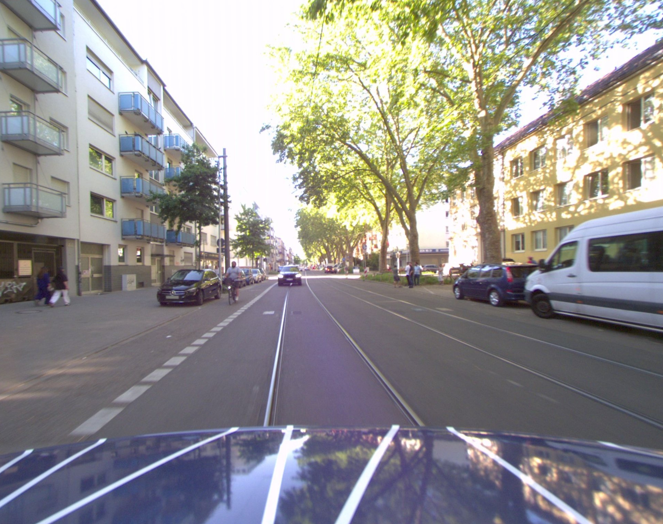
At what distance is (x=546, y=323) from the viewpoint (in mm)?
9567

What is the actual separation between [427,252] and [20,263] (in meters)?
55.4

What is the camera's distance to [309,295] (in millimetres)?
18429

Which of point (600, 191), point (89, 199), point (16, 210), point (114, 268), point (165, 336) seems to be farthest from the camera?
point (600, 191)

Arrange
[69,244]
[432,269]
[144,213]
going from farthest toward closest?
[432,269] > [144,213] > [69,244]

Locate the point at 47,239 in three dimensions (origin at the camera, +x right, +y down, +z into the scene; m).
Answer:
(-13.62, -1.10, 13.19)

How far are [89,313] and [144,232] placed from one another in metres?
10.4

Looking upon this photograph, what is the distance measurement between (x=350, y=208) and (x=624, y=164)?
22.7m

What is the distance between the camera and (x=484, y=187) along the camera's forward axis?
16.9 metres

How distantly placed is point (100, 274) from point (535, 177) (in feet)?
113

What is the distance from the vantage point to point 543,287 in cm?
957

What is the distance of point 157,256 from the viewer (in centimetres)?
2268

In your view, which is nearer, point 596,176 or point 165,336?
point 165,336

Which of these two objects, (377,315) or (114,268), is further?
(114,268)

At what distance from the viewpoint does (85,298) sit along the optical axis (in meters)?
14.8

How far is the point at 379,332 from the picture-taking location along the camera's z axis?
8153mm

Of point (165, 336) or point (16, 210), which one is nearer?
point (165, 336)

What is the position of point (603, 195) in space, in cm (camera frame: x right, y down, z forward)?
(1895, -466, 2531)

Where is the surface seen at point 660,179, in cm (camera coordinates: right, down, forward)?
(1799, -453, 2029)

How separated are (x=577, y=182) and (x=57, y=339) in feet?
104

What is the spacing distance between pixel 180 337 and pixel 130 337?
126 centimetres

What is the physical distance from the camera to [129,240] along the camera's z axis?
64.2 ft

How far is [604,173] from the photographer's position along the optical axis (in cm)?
2392
